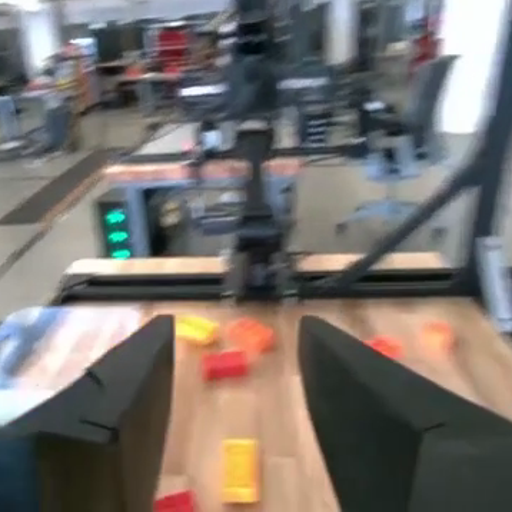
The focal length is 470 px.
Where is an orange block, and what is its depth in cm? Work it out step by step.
Position in the image: (248, 332)
Endpoints: (228, 324), (271, 346)
Apparent size = √((271 - 228)² + (346 - 324)²) = 48 px
Real size ≈ 7.4 cm
Depth = focal length × real size / apparent size = 470 × 7.4 / 48 = 72.5 cm
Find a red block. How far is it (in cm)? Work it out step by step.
Position in the image: (225, 363)
Endpoints: (204, 367), (248, 362)
Apparent size = √((248 - 204)² + (367 - 362)²) = 44 px
Real size ≈ 6.0 cm
Depth = focal length × real size / apparent size = 470 × 6.0 / 44 = 64.1 cm
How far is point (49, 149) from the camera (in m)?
5.596
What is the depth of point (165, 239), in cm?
268.1
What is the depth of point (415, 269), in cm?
83.6
